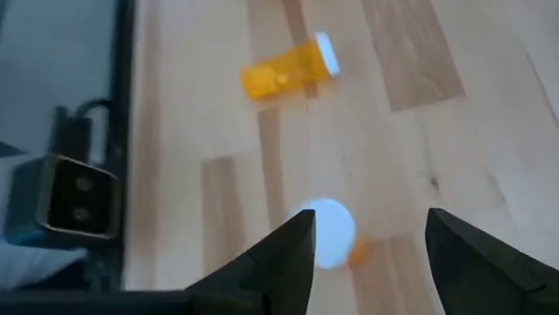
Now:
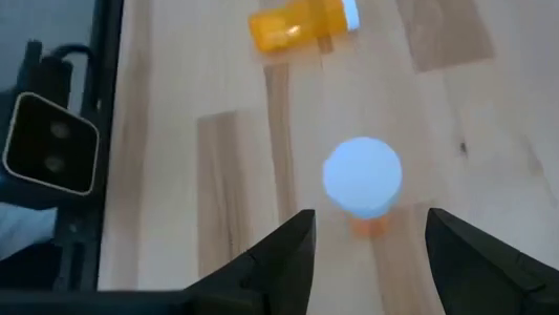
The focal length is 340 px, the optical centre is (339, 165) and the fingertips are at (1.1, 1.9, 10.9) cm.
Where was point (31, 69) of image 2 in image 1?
[61, 134]
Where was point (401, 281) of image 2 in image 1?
[378, 306]
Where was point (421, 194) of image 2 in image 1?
[396, 228]
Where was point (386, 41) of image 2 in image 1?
[365, 85]
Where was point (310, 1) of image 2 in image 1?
[295, 52]
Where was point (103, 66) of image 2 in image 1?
[119, 116]
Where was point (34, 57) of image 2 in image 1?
[62, 123]
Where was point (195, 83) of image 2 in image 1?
[198, 127]
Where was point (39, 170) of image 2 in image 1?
[68, 221]
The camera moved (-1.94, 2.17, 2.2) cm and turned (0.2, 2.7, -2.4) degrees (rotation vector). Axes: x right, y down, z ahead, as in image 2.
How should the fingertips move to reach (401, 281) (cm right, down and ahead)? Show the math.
Same point in image 1: (378, 306)
Lens distortion: small
Corrected for the turn = (378, 306) rotated by (-0.2, -2.7, 2.4) degrees = (356, 308)
Parallax in x = 356 − 401 = -45 px
Pixels from centre = 356 − 339 = 17 px
Depth = (focal length × move right − pixels from centre × move ahead) ÷ parallax = (340 × (-1.94) − 17 × 2.2) ÷ (-45) = (-659.6 − 37.4) ÷ (-45) = -697 ÷ (-45) = 15.5 cm
Right of the camera = (x − centre x) × depth ÷ focal length = (401 − 339) × 15.5 ÷ 340 = 2.8 cm
Down from the camera = (y − centre y) × depth ÷ focal length = (281 − 165) × 15.5 ÷ 340 = 5.3 cm
From the fingertips = (right, down, depth) − fingertips = (2.8, 5.3, 15.5) − (1.1, 1.9, 10.9) = (1.7, 3.4, 4.6) cm
Between the fingers? no
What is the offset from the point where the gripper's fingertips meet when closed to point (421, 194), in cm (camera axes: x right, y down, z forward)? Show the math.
Same point in image 1: (396, 228)
Lens distortion: small
Corrected for the turn = (396, 228) rotated by (-0.2, -2.7, 2.4) degrees = (377, 231)
Parallax in x = 377 − 421 = -44 px
Pixels from centre = 377 − 339 = 38 px
Depth = (focal length × move right − pixels from centre × move ahead) ÷ parallax = (340 × (-1.94) − 38 × 2.2) ÷ (-44) = (-659.6 − 83.6) ÷ (-44) = -743.2 ÷ (-44) = 16.9 cm
Right of the camera = (x − centre x) × depth ÷ focal length = (421 − 339) × 16.9 ÷ 340 = 4.1 cm
Down from the camera = (y − centre y) × depth ÷ focal length = (194 − 165) × 16.9 ÷ 340 = 1.4 cm
From the fingertips = (right, down, depth) − fingertips = (4.1, 1.4, 16.9) − (1.1, 1.9, 10.9) = (3.0, -0.5, 6.0) cm
Between the fingers? no
